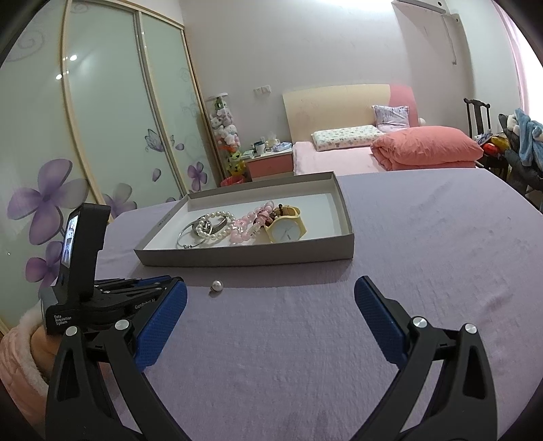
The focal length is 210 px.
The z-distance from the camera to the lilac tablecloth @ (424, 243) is 0.21 m.
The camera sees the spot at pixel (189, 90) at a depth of 1.77 m.
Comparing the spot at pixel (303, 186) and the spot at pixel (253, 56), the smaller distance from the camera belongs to the spot at pixel (303, 186).
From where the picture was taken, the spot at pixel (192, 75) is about 1.81 m away.
